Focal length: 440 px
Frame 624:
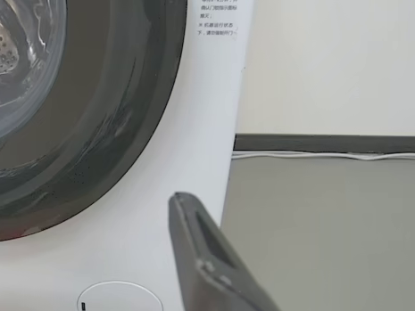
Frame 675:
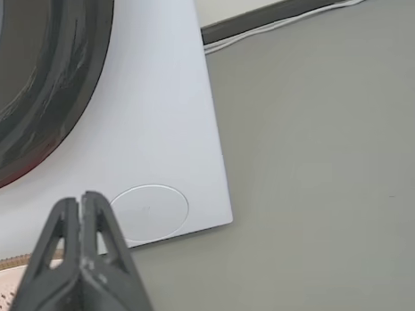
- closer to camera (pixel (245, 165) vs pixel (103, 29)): pixel (103, 29)
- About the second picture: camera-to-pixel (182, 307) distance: 0.559 metres
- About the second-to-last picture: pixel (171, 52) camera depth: 0.327 metres
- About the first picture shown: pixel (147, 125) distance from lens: 0.362 metres
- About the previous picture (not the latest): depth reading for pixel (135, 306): 0.556 metres
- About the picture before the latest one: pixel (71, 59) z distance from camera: 0.332 metres
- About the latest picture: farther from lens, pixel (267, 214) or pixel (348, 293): pixel (267, 214)
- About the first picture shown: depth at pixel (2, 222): 0.409 metres
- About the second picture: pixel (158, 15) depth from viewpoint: 0.405 metres
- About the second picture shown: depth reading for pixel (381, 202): 0.624 metres
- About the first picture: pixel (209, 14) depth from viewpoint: 0.359 metres
